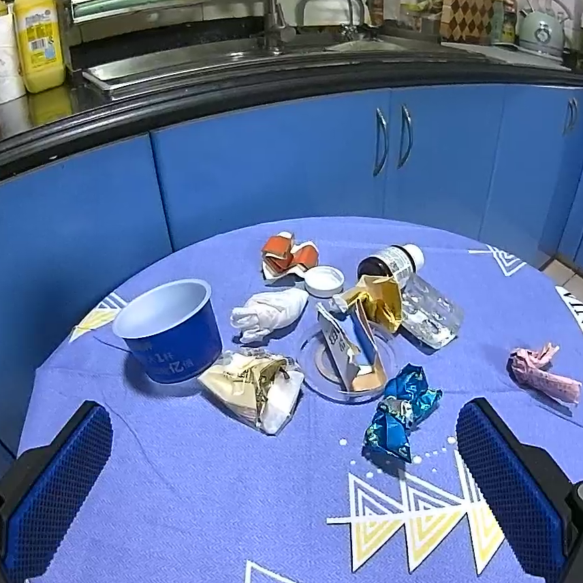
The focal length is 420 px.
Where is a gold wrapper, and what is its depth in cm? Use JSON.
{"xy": [251, 393], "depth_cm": 30.5}
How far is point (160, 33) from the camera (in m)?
0.81
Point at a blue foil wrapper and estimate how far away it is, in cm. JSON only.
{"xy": [399, 410], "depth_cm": 27.9}
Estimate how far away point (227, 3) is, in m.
0.85
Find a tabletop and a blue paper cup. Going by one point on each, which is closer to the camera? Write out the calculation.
Tabletop: at (176, 509), depth ≈ 25.0 cm
Blue paper cup: at (169, 338), depth ≈ 29.6 cm
Depths: 25.0 < 29.6
Closer to the camera: tabletop
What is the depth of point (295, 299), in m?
0.39
